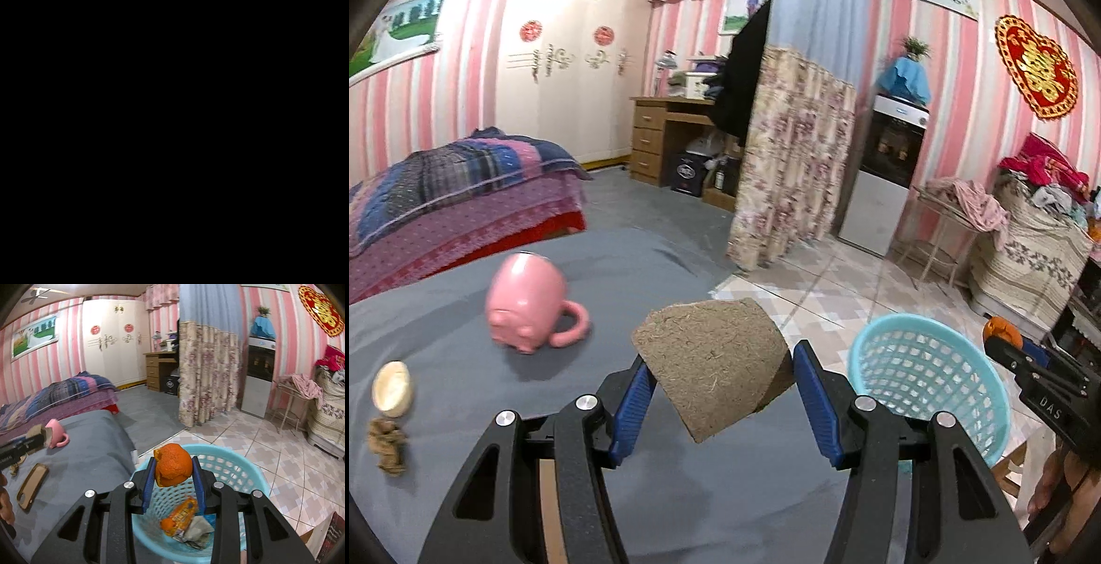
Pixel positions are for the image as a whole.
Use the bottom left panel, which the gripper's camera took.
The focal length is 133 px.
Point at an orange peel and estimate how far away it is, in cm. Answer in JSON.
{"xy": [173, 465], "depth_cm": 9.8}
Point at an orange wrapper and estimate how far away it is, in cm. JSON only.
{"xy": [183, 515], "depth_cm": 31.4}
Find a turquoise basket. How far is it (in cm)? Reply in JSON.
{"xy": [248, 471], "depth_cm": 23.3}
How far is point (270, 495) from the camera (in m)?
0.581
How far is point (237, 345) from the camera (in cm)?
113.6
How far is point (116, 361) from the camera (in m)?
2.368
